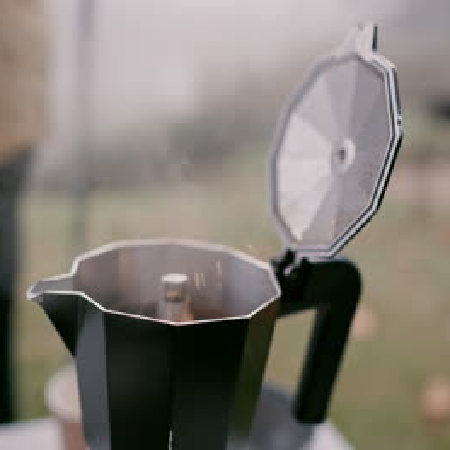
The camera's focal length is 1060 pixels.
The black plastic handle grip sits 512 millimetres from the camera.
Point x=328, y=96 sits 498 millimetres from the camera.
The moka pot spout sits 464 millimetres from the camera.
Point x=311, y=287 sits 495 millimetres from the camera.
